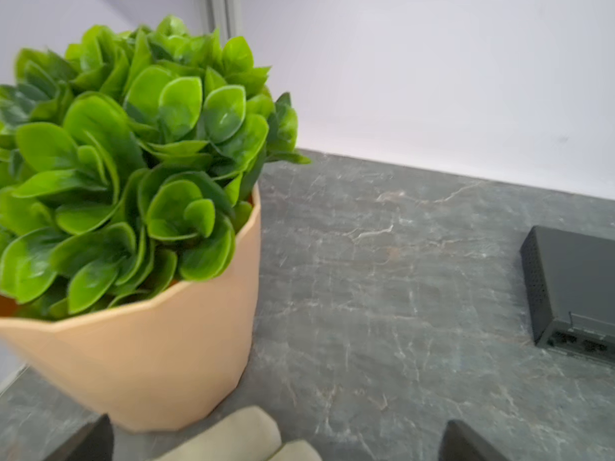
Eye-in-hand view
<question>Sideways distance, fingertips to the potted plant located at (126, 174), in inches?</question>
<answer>Left 1.9 in</answer>
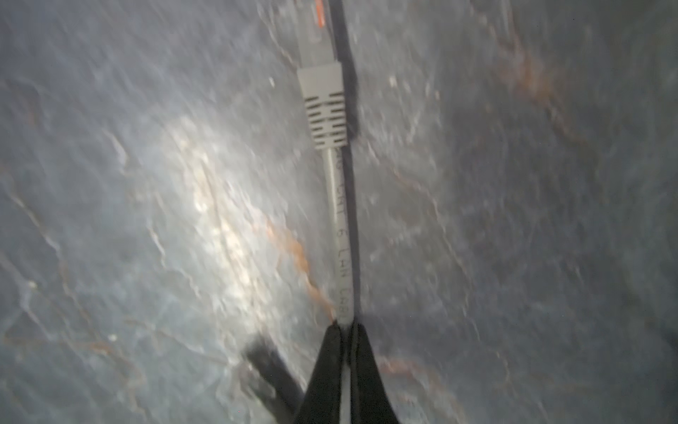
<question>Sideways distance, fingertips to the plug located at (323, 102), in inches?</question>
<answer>Left 0.2 in</answer>
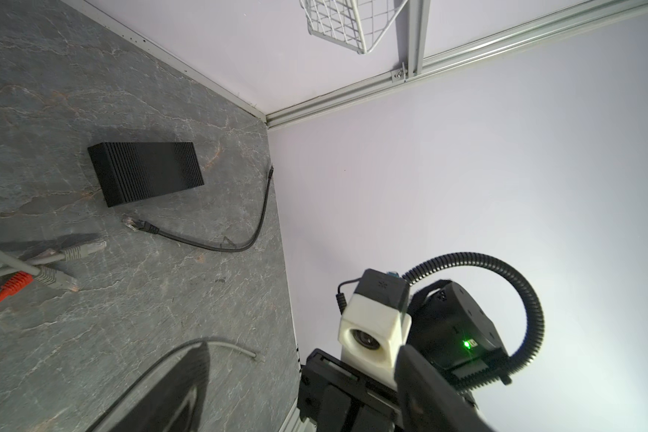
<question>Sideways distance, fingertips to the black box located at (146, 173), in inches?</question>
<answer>Left 7.4 in</answer>
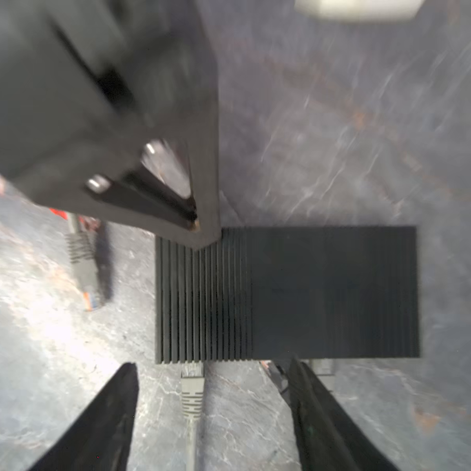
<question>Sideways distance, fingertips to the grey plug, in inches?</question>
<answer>Left 0.4 in</answer>
